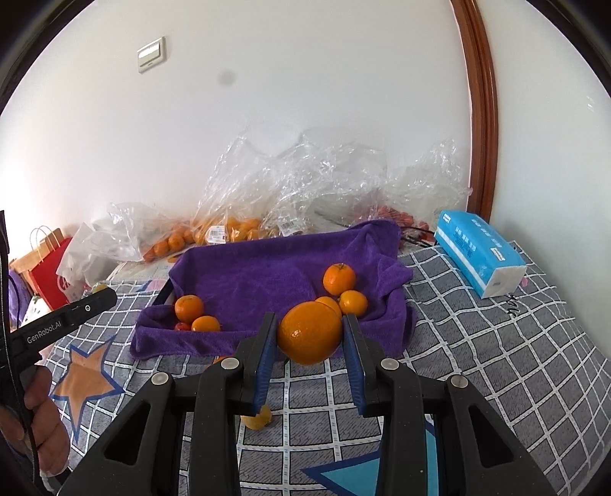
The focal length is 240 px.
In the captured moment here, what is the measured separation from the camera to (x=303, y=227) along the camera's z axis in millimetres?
410

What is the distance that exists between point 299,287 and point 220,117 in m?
0.414

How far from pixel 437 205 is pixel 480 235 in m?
0.193

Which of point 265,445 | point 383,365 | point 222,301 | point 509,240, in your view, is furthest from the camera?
point 509,240

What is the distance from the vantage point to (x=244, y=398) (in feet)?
0.202

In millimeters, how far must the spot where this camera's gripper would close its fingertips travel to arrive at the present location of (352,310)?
137

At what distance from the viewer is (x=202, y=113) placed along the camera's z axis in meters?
0.419

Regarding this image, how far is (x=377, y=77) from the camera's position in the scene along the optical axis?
0.383 m

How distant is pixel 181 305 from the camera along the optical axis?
0.901 feet

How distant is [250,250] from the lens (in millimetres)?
396

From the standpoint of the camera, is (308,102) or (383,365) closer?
(383,365)

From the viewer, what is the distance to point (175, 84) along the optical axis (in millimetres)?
371

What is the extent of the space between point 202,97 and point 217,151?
5.64 inches

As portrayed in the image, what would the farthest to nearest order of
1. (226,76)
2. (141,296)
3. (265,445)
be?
(226,76)
(141,296)
(265,445)

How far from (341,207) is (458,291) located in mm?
238

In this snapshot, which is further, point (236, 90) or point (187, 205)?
point (187, 205)

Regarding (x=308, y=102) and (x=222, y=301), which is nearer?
(x=222, y=301)

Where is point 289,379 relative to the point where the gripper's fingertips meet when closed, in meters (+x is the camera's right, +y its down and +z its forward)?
(-0.022, 0.085, 0.088)

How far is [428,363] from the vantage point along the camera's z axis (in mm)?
200

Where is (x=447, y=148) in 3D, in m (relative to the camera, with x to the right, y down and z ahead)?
(0.284, -0.231, 0.387)

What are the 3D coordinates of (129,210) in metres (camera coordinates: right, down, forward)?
(-0.357, -0.097, 0.357)

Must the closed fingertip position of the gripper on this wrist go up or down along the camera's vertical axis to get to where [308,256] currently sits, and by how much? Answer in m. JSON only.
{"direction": "up", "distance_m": 0.042}

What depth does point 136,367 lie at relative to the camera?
0.223 metres

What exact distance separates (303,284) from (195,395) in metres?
0.271

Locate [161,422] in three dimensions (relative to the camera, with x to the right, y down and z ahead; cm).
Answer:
(-4.1, 4.5, 4.3)

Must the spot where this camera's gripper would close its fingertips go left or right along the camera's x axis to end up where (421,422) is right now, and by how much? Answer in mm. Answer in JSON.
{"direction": "right", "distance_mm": 29}

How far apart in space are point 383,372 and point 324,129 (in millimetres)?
496
